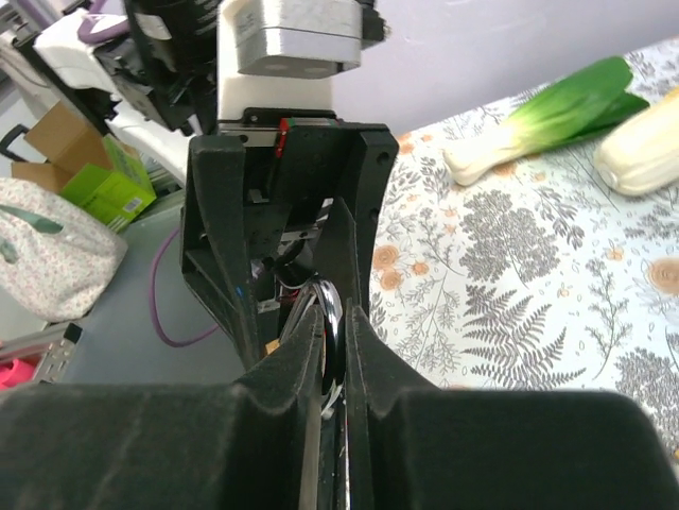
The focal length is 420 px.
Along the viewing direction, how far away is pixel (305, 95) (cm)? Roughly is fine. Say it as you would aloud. Twenty centimetres
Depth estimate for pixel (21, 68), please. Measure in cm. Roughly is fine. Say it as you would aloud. One hundred eight centimetres
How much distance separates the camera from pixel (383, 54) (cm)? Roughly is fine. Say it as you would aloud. Sixty-six centimetres
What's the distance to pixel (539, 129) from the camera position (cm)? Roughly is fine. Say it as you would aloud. Fifty-one centimetres
